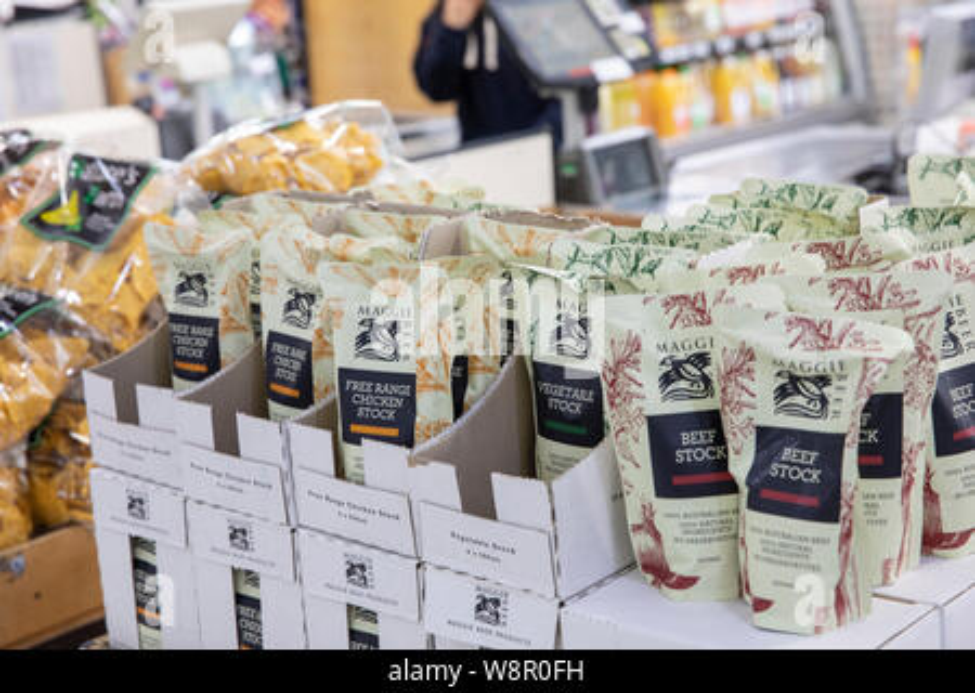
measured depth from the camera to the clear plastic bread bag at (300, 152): 2.7m
